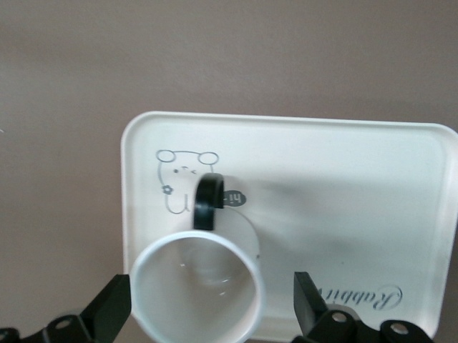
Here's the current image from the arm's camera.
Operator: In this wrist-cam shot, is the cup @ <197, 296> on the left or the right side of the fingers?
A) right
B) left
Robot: B)
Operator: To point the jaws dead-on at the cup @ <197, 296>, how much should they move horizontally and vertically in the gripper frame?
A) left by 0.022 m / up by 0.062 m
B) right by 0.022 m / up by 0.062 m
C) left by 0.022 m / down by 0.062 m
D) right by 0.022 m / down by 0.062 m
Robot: C)
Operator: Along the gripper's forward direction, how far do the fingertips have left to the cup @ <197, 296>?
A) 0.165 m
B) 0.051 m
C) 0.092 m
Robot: C)
